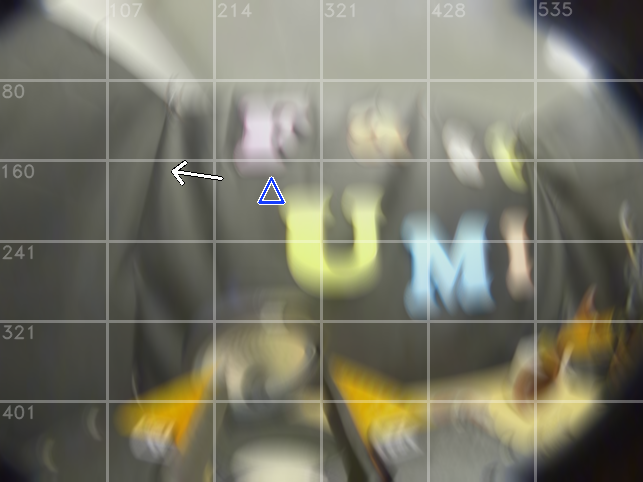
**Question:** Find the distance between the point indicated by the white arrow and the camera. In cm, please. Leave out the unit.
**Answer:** 88.1

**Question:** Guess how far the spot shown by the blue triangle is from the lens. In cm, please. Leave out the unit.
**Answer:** 89.5

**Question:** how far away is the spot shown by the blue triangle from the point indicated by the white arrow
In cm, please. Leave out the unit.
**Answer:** 42.7

